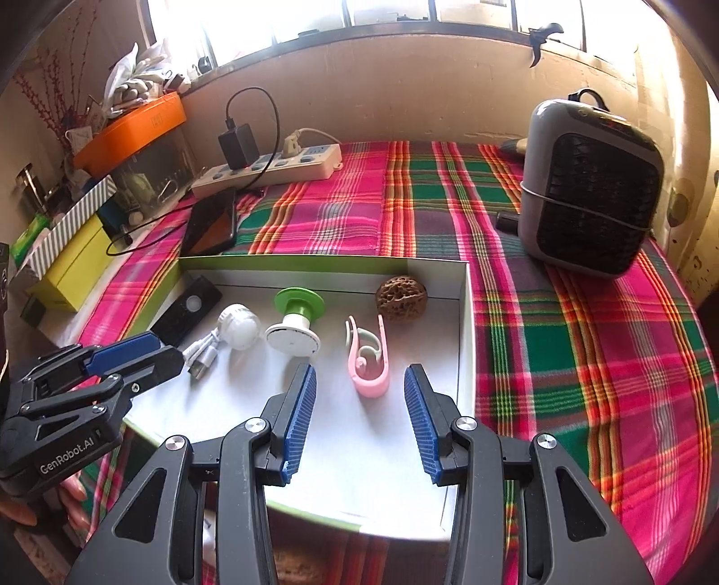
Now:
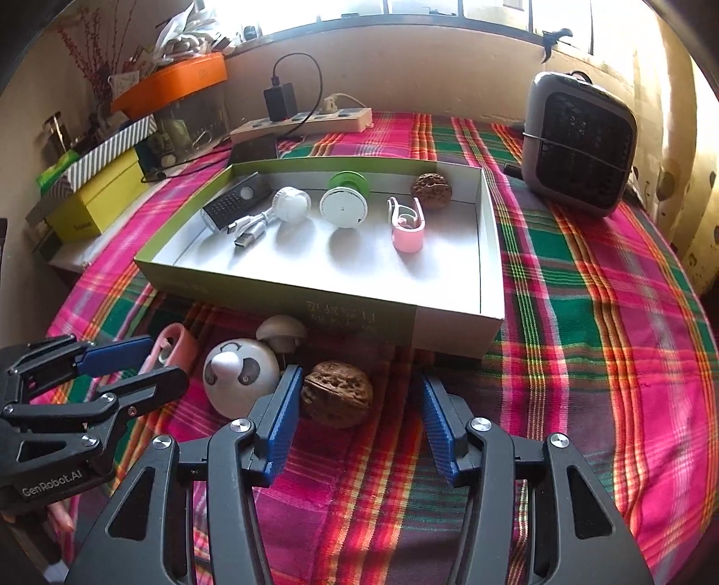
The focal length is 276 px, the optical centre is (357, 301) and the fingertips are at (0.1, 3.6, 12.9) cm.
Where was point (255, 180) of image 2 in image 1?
[200, 285]
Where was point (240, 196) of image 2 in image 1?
[187, 310]
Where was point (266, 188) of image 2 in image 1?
[215, 293]
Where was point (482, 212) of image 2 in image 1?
[465, 322]
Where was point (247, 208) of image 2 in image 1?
[198, 320]
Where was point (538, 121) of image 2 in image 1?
[542, 172]
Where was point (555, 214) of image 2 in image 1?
[558, 291]
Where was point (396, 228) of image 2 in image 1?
[353, 376]
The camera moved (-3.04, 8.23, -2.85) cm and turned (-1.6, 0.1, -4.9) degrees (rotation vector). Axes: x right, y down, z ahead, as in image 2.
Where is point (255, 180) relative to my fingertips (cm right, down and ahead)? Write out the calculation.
In image 1: (200, 285)
Lens distortion: too large to triangulate
Depth by eye ≈ 22.5 cm
Right of the camera ≈ -9.5 cm
Down from the camera ≈ -11.2 cm
Offset = (right, down, depth) - fingertips = (-9.5, -11.2, 22.5) - (0.1, 3.6, 12.9) = (-9.6, -14.8, 9.6) cm
If I closed now, would that point be between the fingertips? no
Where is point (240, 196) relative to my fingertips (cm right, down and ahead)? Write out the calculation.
In image 1: (187, 310)
Lens distortion: too large to triangulate
Depth by eye ≈ 21.6 cm
Right of the camera ≈ -10.4 cm
Down from the camera ≈ -9.2 cm
Offset = (right, down, depth) - fingertips = (-10.4, -9.2, 21.6) - (0.1, 3.6, 12.9) = (-10.5, -12.8, 8.7) cm
If I closed now, would that point be between the fingertips? no
